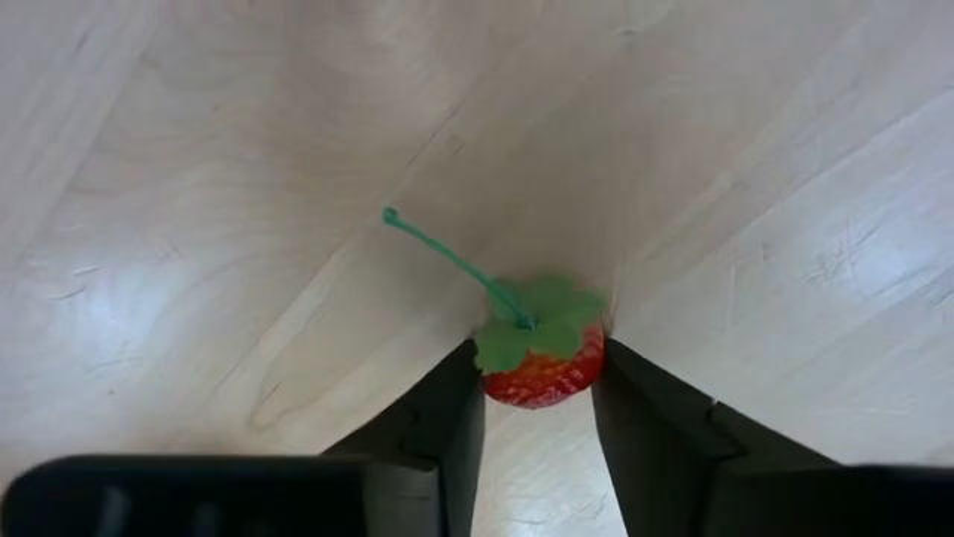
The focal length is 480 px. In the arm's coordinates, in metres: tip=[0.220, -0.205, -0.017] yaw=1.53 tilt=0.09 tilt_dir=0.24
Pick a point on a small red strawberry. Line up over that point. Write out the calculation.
Small red strawberry: at (544, 370)
Spot straight below the gripper: (525, 358)
Gap right in the picture ≈ 0.002 m
Gap up in the picture ≈ 0.006 m, after correcting for the viewing angle (in raw pixels, the point is below the landing spot)
Picture right, in the arm's axes = (cos(yaw), sin(yaw)) = (cos(1.53), sin(1.53)) = (0.041, 0.999)
Picture up, in the arm's axes = (-sin(yaw), cos(yaw)) = (-0.999, 0.041)
Move = gap right * picture right + gap up * picture up = 0.002 * (0.041, 0.999) + 0.006 * (-0.999, 0.041) = (-0.006, 0.002) m
Goal = tip + move = (0.220, -0.205) + (-0.006, 0.002) = (0.214, -0.203) m
Length of the move = sqrt((-0.006)^2 + 0.002^2) = 0.006 m
Lined up before the move (within 0.02 m)? 0.006 < 0.02, so yes
